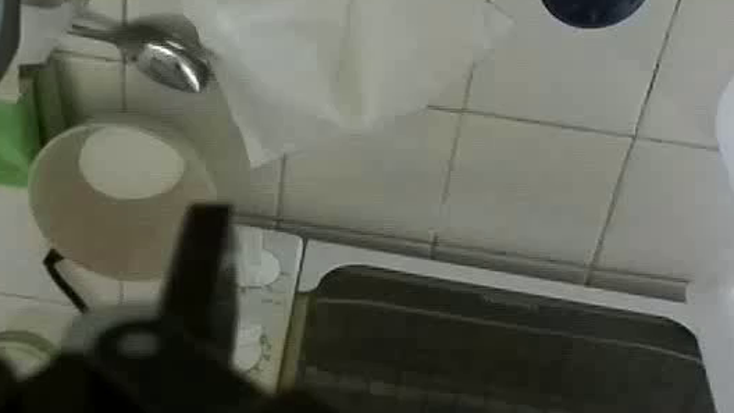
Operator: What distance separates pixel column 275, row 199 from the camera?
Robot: 722 mm.
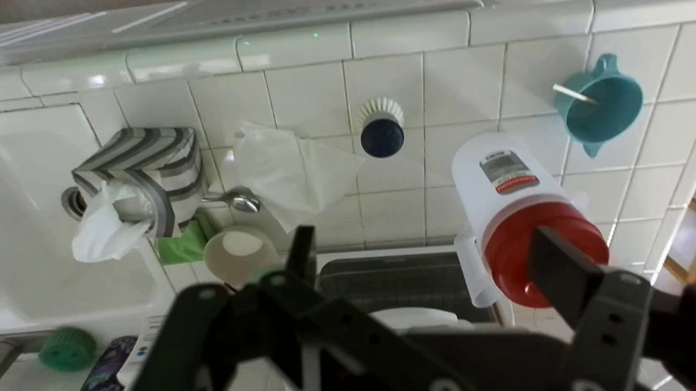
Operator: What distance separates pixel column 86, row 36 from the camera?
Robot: 618 mm.
